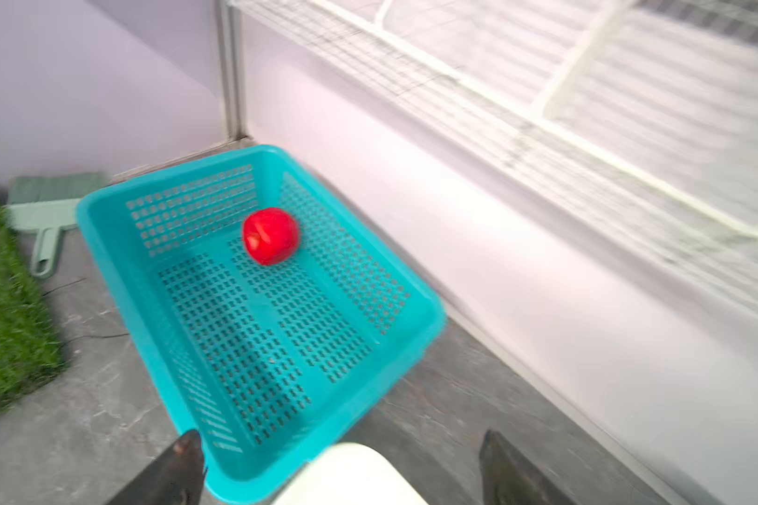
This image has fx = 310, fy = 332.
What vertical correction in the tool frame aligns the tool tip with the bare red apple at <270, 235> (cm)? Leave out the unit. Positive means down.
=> 6
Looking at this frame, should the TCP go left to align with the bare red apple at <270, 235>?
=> Yes
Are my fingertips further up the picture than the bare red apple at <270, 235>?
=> No
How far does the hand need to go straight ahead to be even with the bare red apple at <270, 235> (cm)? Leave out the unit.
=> 33
